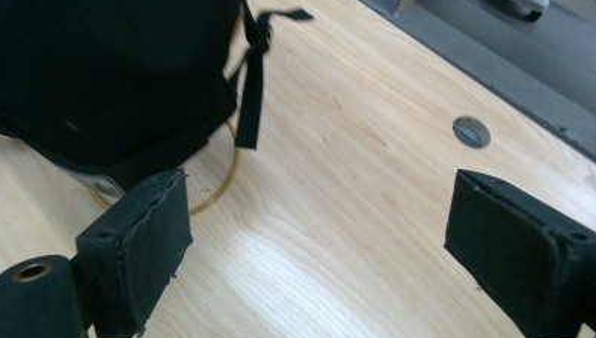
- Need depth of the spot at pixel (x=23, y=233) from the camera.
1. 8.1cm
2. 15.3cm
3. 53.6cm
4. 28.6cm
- 4
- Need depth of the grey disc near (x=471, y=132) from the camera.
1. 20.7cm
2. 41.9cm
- 2
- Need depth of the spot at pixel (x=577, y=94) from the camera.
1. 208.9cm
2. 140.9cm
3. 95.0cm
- 2
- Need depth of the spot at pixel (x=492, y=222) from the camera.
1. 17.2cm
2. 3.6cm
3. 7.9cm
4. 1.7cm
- 3
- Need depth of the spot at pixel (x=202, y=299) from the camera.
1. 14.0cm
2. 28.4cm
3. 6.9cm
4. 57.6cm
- 2
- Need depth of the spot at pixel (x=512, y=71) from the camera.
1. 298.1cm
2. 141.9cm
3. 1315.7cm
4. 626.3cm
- 2
